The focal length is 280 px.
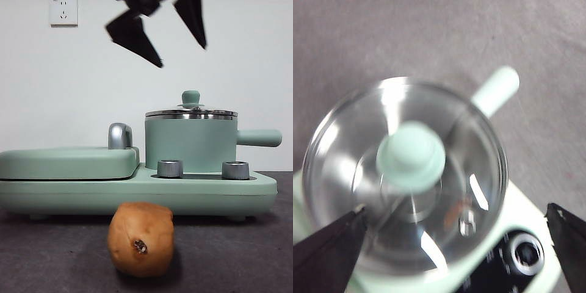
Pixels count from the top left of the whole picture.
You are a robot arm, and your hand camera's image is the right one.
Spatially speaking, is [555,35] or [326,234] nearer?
[326,234]

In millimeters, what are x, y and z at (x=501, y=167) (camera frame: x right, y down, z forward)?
(51, 18, 227)

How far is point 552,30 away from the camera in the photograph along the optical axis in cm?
49.8

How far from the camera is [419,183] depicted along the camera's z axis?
7.71 inches

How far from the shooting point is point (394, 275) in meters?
0.191

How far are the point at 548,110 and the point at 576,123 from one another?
0.160 feet

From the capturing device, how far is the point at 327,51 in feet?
1.426

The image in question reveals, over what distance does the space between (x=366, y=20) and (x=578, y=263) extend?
477 millimetres

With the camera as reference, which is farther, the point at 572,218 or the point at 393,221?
the point at 393,221

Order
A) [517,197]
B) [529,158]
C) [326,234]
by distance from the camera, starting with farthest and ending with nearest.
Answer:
[529,158] → [517,197] → [326,234]

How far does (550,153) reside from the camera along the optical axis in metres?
0.399

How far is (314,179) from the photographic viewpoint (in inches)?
8.51

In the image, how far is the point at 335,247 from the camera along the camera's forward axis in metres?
0.099

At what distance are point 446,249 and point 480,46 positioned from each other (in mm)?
362

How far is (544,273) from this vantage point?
0.279m

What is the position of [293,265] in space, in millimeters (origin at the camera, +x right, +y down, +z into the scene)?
(-41, 33, 81)

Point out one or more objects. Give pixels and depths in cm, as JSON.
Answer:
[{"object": "knob", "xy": [411, 155], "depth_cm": 18.2}]

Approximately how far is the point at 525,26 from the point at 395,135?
417 mm
